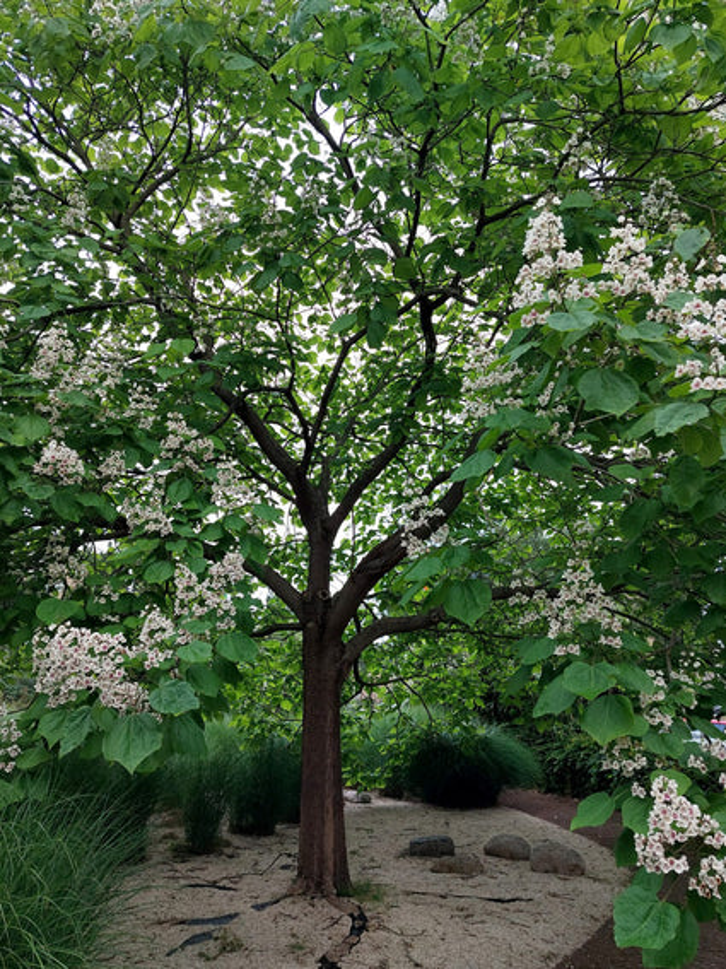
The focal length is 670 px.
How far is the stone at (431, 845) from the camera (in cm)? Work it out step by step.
Opposite edges: (407, 846), (455, 846)
True size ≈ 40.1 cm
Size in pixels = 455 − 407 = 48 px
Depth = focal length × true size ÷ size in pixels = 670 × 40.1 ÷ 48 = 559.7 cm
